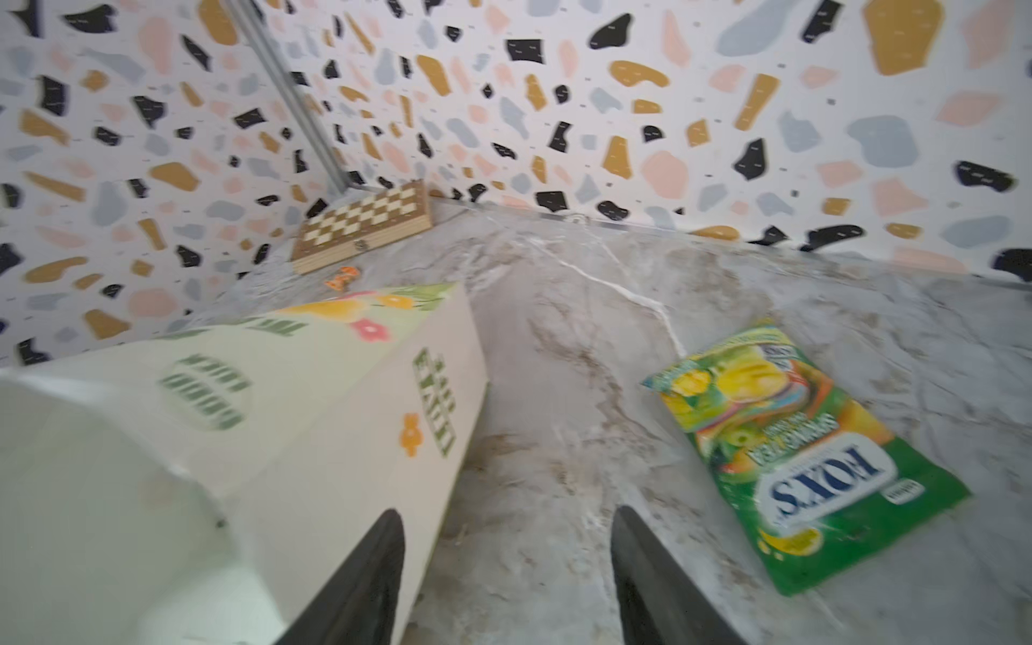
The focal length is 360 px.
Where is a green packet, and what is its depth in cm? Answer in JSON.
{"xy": [825, 487], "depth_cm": 24.1}
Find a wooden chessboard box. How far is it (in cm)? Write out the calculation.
Position in the image: (349, 229)
Edge pixels: (293, 250), (428, 202)
Size in pixels = √((428 - 293)² + (250 - 202)²) = 143 px
Real size ≈ 24.5 cm
Depth = focal length · real size / size in pixels = 360 · 24.5 / 143 = 61.7 cm
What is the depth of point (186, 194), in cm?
62.6
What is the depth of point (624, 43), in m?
0.38
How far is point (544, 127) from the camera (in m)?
0.49
